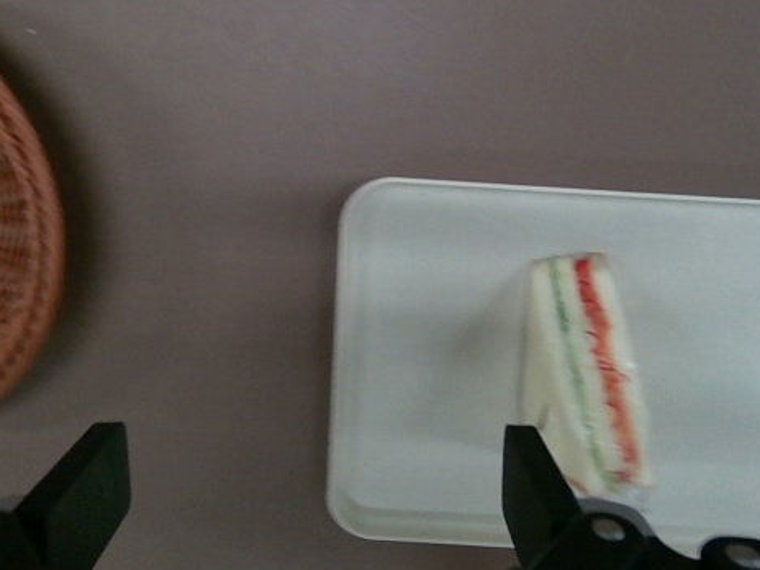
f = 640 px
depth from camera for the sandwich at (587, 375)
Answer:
Close to 14.6 in.
